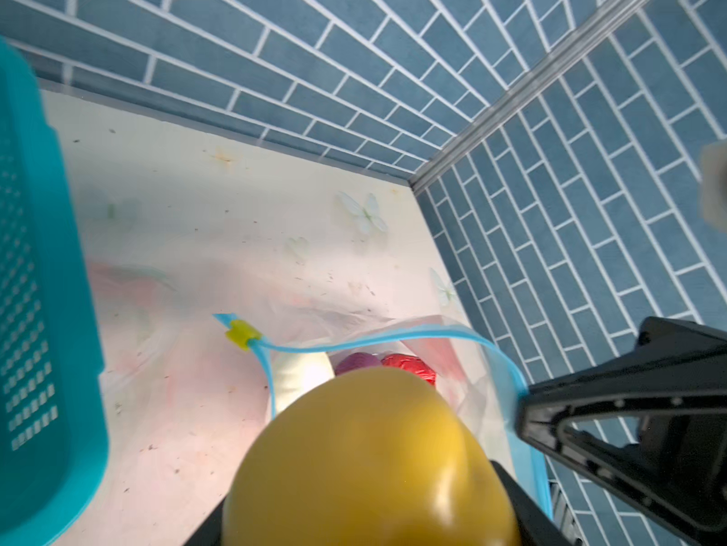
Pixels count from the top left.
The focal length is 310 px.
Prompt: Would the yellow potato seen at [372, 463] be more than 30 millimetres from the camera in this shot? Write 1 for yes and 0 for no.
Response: 1

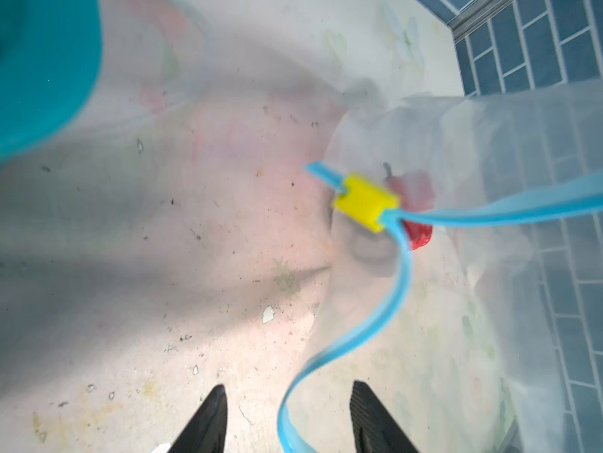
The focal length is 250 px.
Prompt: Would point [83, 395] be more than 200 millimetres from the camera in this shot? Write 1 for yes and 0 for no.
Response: 0

